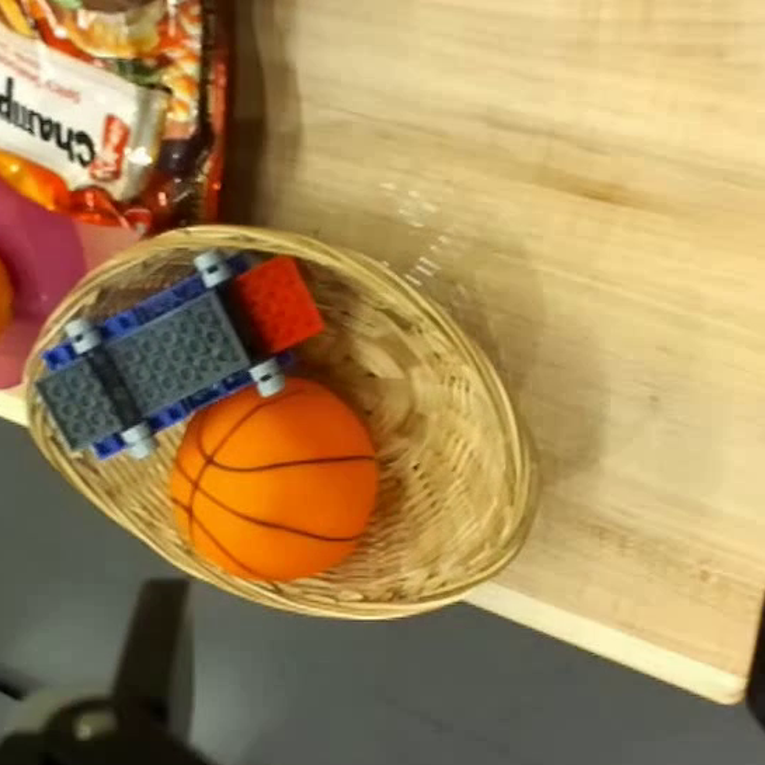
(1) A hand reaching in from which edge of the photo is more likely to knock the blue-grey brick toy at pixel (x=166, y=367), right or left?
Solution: Left
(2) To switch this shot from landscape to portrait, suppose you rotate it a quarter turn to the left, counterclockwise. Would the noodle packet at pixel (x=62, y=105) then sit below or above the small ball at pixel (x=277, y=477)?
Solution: Below
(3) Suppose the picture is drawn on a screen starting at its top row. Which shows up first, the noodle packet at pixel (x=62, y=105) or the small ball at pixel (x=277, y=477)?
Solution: The noodle packet
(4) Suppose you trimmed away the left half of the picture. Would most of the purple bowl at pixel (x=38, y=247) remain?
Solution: No
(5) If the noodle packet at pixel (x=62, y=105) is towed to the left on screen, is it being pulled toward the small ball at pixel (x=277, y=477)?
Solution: No
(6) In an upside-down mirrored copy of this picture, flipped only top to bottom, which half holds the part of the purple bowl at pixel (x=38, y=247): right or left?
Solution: Left
